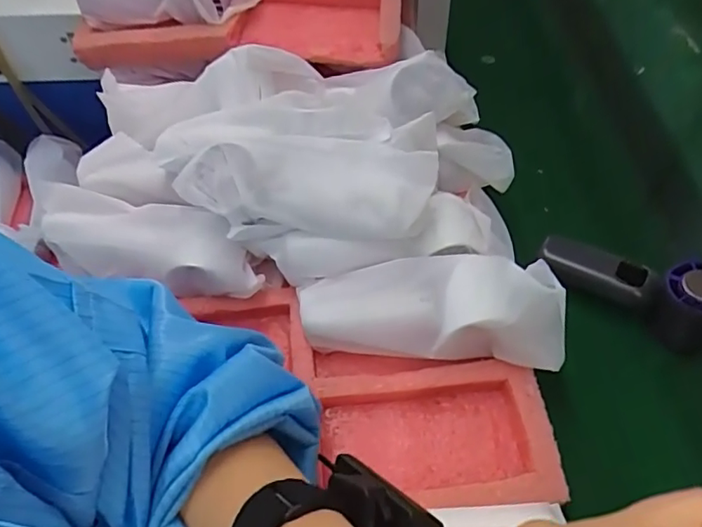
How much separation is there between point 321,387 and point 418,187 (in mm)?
161

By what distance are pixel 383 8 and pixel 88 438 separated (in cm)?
46.2

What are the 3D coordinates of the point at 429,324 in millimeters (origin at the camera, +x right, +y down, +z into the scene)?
(57, 44, 391)

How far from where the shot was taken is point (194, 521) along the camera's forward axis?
0.939 feet

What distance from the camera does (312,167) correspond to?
41.6 cm

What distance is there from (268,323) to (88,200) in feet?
0.574

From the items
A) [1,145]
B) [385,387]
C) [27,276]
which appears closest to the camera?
[27,276]

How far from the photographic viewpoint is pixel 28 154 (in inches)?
31.56

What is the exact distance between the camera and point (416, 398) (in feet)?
1.331

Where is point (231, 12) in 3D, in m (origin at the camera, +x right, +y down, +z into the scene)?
(-0.114, -0.241, 0.534)

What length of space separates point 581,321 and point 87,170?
446 mm

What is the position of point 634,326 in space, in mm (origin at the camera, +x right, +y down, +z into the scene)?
(244, 54, 458)

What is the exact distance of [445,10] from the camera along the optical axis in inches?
24.04

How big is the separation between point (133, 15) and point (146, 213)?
0.226 meters

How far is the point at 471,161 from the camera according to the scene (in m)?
0.462

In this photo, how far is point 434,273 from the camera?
40.3 cm

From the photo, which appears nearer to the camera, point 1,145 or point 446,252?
point 446,252

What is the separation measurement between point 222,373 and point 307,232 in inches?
6.26

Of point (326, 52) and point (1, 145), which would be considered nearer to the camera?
point (326, 52)

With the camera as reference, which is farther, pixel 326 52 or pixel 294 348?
pixel 326 52

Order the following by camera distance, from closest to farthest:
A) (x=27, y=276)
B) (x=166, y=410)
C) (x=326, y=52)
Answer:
(x=27, y=276)
(x=166, y=410)
(x=326, y=52)

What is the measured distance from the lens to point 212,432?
280 millimetres

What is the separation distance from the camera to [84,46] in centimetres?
57.2
